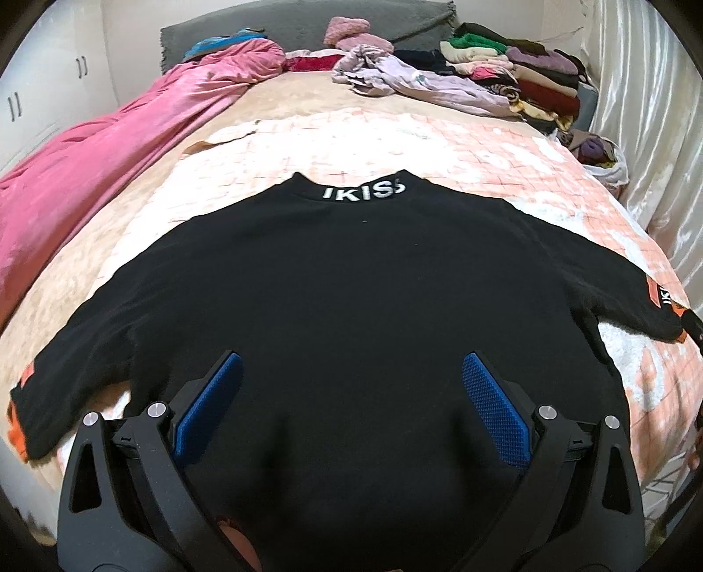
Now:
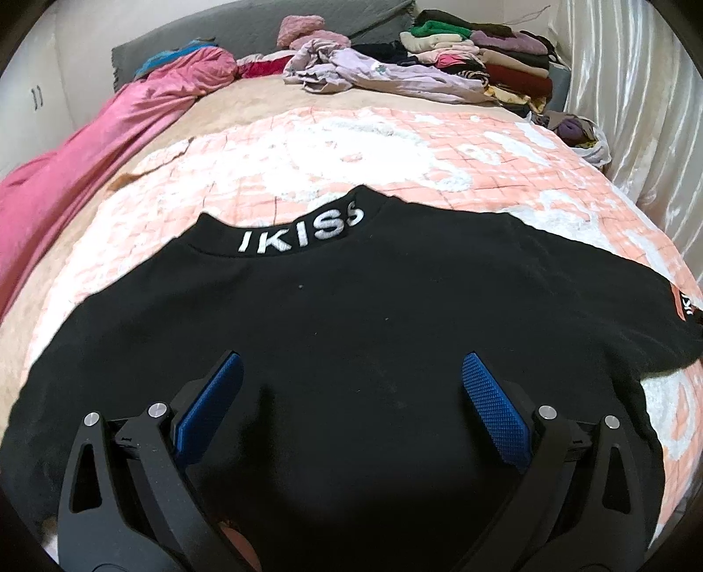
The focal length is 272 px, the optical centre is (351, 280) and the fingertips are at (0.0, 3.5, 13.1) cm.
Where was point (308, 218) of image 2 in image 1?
[369, 184]
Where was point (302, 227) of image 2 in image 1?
[366, 189]
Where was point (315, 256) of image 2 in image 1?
[374, 206]
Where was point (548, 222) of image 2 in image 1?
[537, 211]
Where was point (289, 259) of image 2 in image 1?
[356, 207]
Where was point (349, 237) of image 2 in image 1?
[396, 199]
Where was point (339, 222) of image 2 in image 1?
[390, 189]
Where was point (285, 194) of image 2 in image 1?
[349, 171]
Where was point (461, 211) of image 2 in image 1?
[469, 194]
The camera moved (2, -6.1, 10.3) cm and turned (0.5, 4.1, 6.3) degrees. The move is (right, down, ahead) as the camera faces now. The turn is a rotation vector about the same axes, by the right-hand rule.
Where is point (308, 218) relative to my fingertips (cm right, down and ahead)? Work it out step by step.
Same point in image 1: (369, 184)
Lens distortion: too large to triangulate
Depth: about 18.9 cm
Right of the camera = (x - centre x) * depth / focal length = (308 - 351) * 18.9 / 272 = -3.0 cm
Down from the camera = (y - centre y) * depth / focal length = (218 - 280) * 18.9 / 272 = -4.3 cm
From the fingertips = (right, down, depth) - fingertips = (-3.0, -4.3, 18.9) - (0.0, 3.5, 13.1) = (-3.0, -7.8, 5.8) cm
Is that point where the fingertips would close? no
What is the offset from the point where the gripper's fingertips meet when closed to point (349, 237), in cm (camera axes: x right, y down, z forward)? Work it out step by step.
Same point in image 1: (396, 199)
Lens distortion: too large to triangulate
Depth: about 18.9 cm
Right of the camera = (x - centre x) * depth / focal length = (349 - 351) * 18.9 / 272 = -0.1 cm
Down from the camera = (y - centre y) * depth / focal length = (237 - 280) * 18.9 / 272 = -3.0 cm
From the fingertips = (right, down, depth) - fingertips = (-0.1, -3.0, 18.9) - (0.0, 3.5, 13.1) = (-0.1, -6.5, 5.8) cm
Is that point where the fingertips would close? no
